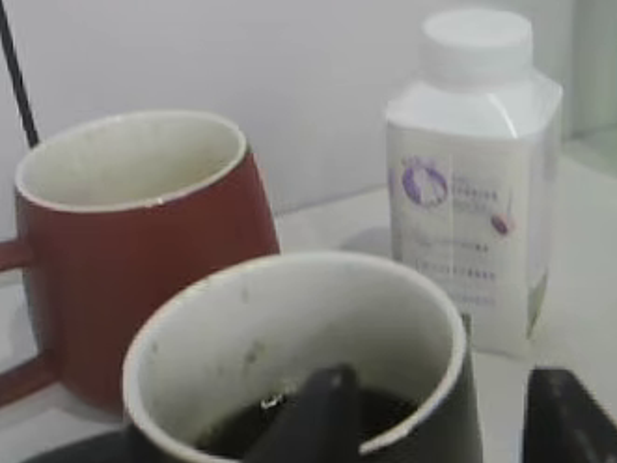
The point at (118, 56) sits 39.9 centimeters from the camera.
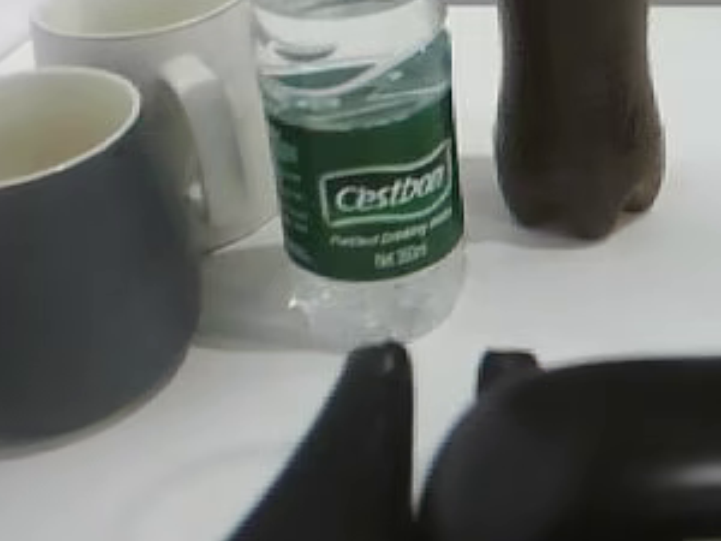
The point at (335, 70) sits 33.4 centimeters from the camera.
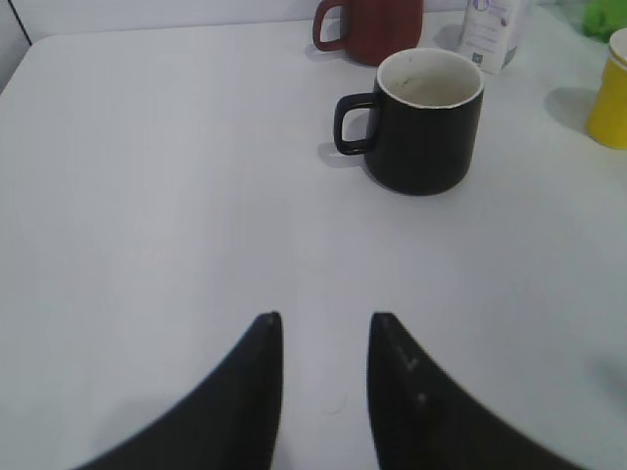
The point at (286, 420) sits 27.9 centimeters from the camera.
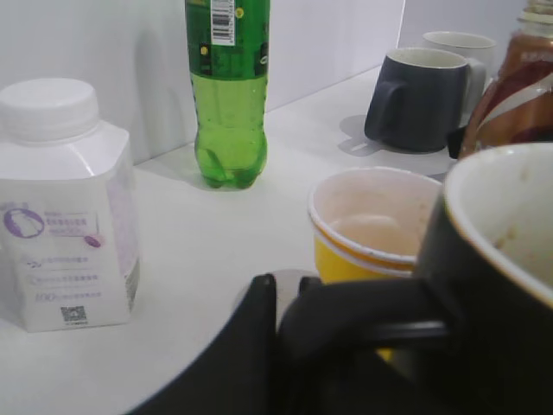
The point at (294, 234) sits 30.2 centimeters from the camera.
